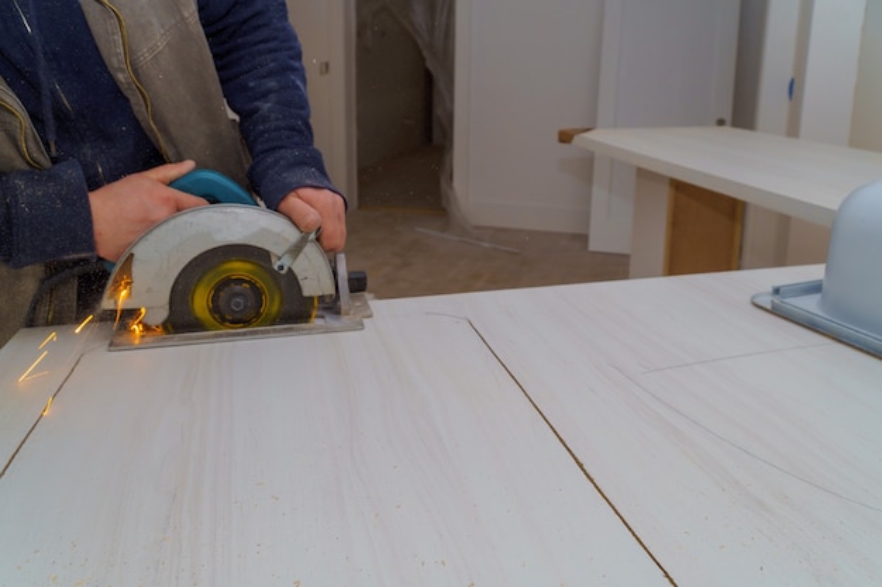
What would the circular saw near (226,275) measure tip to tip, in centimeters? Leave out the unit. 28.3
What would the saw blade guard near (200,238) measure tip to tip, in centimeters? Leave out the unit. 22.1
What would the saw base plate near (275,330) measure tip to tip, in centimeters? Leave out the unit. 30.6
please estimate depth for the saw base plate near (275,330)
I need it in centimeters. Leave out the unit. 137.7
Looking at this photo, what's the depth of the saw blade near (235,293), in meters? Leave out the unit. 1.371
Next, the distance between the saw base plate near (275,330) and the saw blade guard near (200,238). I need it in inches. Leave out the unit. 5.4
